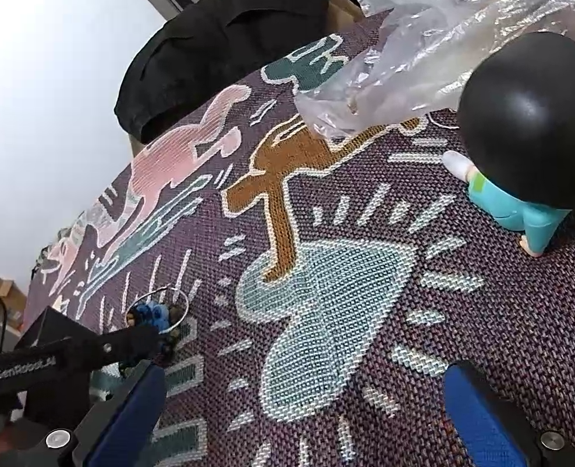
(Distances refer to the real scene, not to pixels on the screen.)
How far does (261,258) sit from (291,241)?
24mm

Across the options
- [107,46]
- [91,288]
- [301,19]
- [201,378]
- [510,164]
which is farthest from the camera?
[107,46]

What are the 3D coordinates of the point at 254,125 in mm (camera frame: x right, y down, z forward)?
(-37, -119, 384)

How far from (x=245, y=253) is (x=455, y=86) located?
0.17 metres

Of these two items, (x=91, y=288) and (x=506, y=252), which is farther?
(x=91, y=288)

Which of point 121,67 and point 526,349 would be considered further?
point 121,67

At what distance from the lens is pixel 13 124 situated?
1422 mm

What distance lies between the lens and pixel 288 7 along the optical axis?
1.613ft

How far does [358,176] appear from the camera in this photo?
230 mm

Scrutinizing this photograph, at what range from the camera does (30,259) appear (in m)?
1.95

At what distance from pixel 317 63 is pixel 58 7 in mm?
1584

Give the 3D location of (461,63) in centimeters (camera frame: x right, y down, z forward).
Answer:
(8.3, -8.4, 14.5)

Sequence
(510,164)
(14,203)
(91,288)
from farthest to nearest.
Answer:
(14,203), (91,288), (510,164)

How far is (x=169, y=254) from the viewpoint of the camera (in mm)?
314

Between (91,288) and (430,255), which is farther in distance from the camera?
(91,288)

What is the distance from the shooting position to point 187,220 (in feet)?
1.08

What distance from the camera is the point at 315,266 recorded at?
201 mm

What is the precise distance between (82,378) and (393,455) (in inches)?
10.87

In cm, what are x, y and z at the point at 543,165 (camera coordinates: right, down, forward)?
(7.7, -2.3, 8.7)

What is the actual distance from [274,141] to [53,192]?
1922 millimetres

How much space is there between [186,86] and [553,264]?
623 millimetres

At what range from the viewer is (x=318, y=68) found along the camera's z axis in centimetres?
37.8

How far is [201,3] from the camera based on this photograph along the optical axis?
58.7cm
